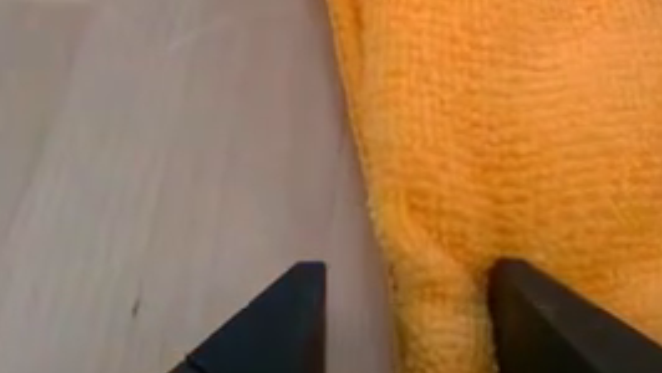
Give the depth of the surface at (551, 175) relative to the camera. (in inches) approx. 4.5 inches
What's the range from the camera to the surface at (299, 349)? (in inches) approx. 3.1 inches
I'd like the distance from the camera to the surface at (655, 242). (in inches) approx. 4.4 inches
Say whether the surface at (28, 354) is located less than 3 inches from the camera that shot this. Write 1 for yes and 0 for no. 0
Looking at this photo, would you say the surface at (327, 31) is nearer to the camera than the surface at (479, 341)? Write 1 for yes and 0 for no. 0
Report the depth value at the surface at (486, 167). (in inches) approx. 4.5 inches
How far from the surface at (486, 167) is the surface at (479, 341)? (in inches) approx. 1.0 inches
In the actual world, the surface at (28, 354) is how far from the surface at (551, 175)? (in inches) approx. 3.0 inches
